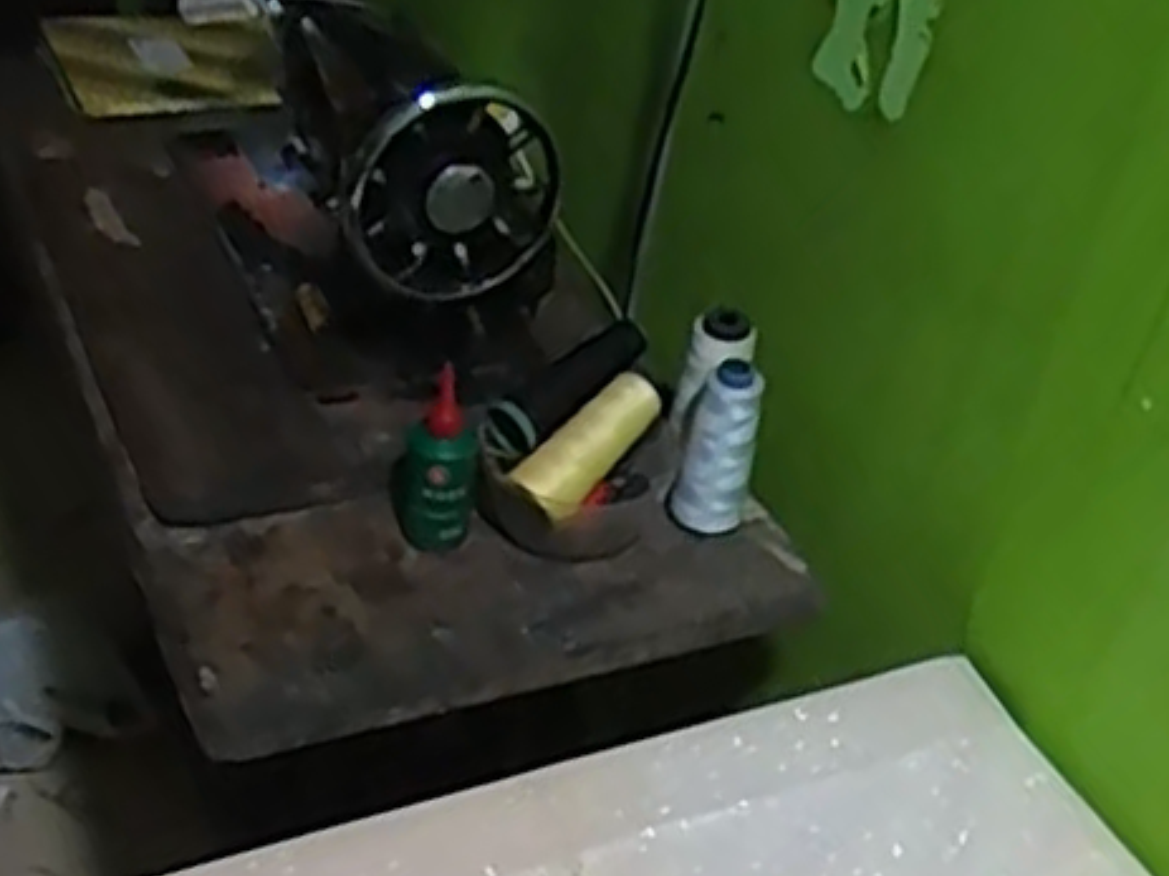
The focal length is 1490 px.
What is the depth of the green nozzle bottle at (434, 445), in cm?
88.1
